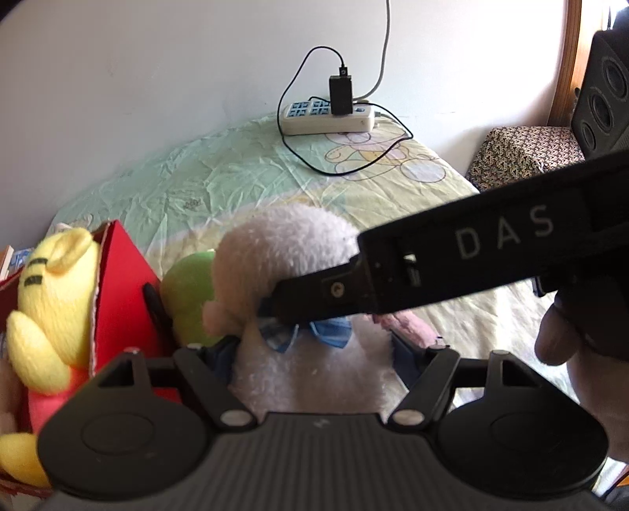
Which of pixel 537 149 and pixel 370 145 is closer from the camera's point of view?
pixel 370 145

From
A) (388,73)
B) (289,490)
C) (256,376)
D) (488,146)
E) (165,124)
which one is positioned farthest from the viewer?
(488,146)

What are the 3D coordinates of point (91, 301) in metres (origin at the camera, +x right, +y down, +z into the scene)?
(-0.135, 0.024, 0.129)

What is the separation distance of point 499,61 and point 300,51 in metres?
0.629

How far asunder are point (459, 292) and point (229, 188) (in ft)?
1.313

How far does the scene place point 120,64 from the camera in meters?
0.352

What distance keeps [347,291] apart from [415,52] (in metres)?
0.721

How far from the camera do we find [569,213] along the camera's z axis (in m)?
0.042

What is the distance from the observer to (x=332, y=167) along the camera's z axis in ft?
1.349

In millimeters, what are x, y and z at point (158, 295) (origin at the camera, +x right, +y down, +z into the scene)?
(-138, 29, 215)

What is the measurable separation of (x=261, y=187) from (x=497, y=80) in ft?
2.743

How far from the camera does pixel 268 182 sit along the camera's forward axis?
403mm

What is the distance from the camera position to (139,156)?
19.93 inches

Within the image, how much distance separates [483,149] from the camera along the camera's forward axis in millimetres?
809

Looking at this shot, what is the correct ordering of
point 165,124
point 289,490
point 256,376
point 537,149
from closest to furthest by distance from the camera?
point 289,490 < point 256,376 < point 165,124 < point 537,149

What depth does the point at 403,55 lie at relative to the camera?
55.3 centimetres

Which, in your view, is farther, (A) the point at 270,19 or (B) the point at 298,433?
(A) the point at 270,19

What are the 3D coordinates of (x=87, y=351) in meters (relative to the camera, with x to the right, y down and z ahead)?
(-0.133, 0.051, 0.118)

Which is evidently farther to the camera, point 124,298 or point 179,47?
point 179,47

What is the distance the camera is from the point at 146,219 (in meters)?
0.387

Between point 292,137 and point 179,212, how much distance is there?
23.5 centimetres

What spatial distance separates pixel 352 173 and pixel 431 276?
1.176 ft

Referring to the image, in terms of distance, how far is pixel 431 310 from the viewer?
0.254 m
